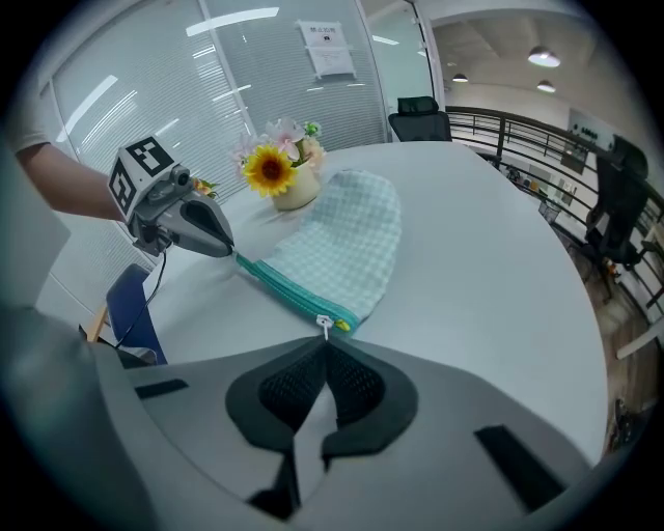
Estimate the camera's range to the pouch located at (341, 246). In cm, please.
17.3 cm

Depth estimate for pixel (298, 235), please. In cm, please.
20.1 cm

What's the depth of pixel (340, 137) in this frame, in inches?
39.1 in

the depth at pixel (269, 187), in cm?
25.9 cm

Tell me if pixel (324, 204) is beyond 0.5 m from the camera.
nope

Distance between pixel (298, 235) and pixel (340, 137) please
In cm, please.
121.1 cm

